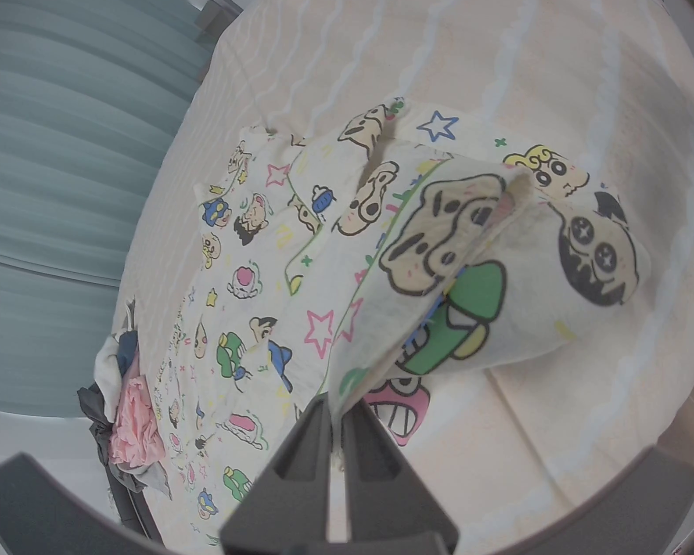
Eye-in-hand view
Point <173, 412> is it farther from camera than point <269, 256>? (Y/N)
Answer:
Y
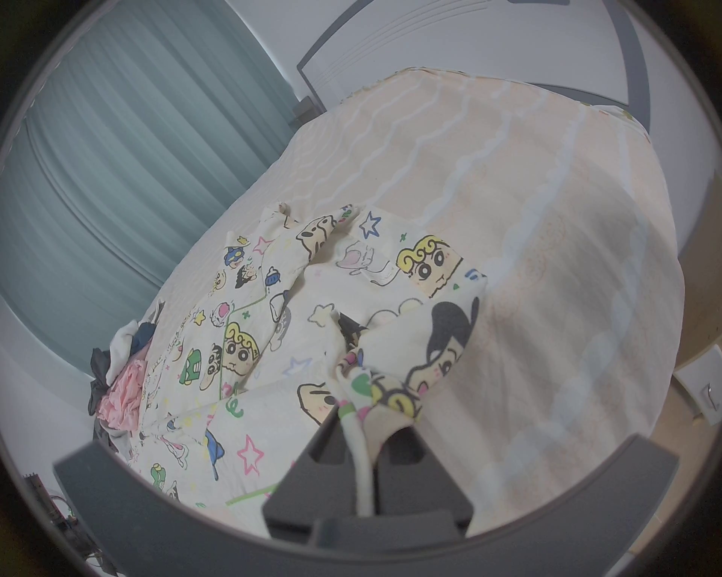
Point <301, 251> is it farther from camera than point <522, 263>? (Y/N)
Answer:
Y
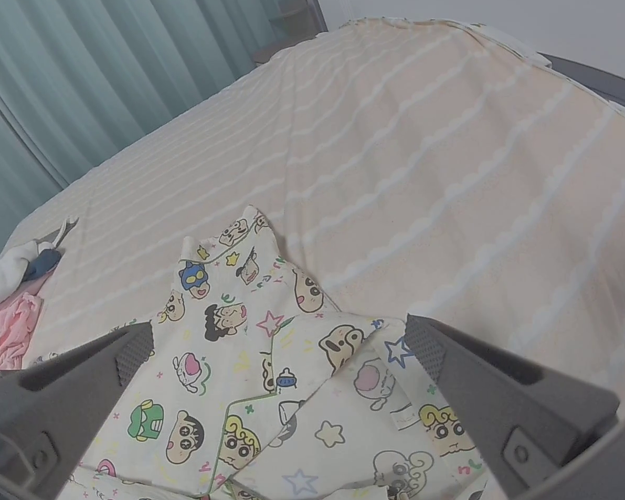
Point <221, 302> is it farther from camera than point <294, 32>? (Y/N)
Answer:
N
